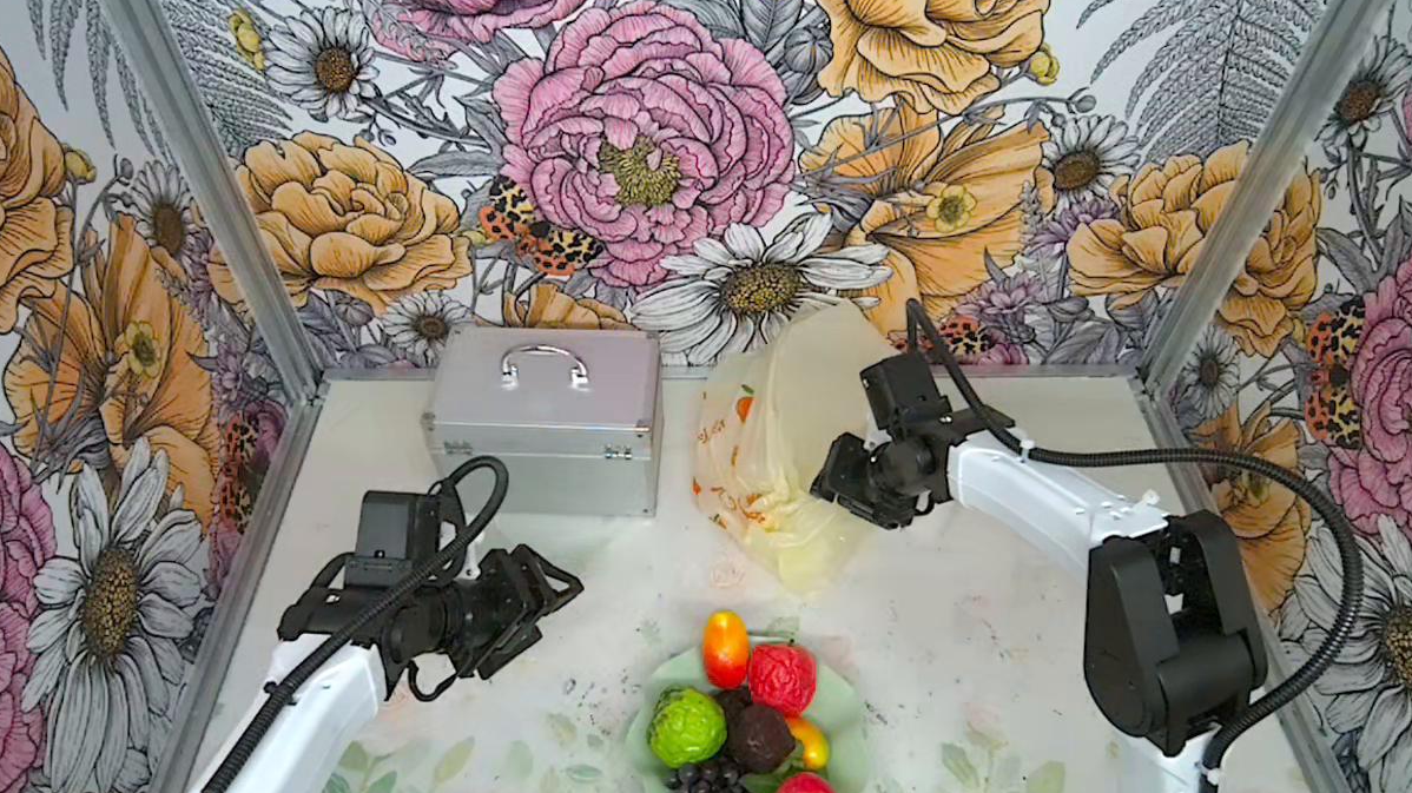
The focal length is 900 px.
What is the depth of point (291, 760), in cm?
49.0
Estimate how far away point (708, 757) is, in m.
0.821
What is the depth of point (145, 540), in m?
0.924
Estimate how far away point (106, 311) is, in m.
0.862
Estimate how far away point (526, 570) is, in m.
0.759
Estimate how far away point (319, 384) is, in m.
1.267
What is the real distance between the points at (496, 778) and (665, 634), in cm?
22.9
